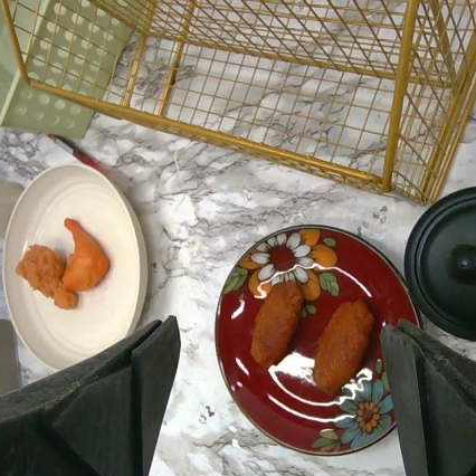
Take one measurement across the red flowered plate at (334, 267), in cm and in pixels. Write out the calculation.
Physical span ≈ 15.8 cm
Edges: (286, 445), (340, 230)
Apparent span = √((340 - 286)² + (445 - 230)²) = 222 px
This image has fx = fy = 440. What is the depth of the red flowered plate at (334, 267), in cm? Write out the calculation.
Depth = focal length · physical span / apparent span = 440 · 15.8 / 222 = 31.3 cm
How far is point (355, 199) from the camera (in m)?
0.31
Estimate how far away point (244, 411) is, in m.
0.33
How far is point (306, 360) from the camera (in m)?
0.32
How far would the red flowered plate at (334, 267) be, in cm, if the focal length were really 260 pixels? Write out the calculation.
Depth = focal length · physical span / apparent span = 260 · 15.8 / 222 = 18.5 cm
